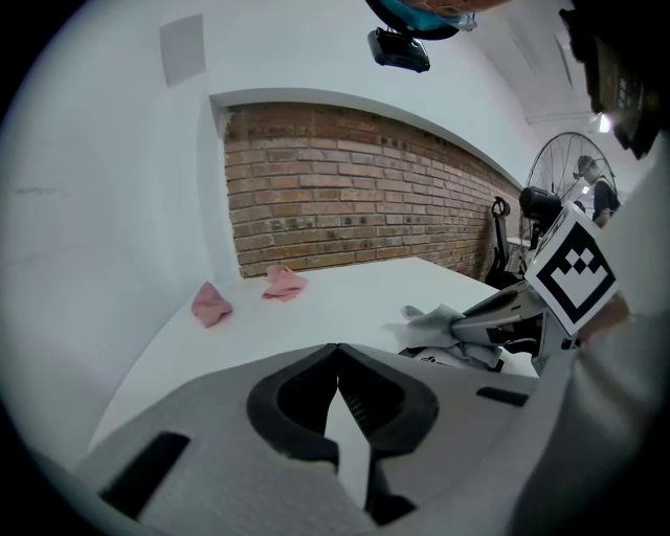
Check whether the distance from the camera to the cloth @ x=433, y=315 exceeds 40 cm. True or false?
false
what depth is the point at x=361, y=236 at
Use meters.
roughly 0.752 m
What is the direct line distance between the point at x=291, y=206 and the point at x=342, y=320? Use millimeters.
roughly 533 mm
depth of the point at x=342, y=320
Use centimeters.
roughly 25.8 cm
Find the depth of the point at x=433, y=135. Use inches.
roughly 27.6 in
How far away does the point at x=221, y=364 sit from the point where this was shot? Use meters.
roughly 0.163 m
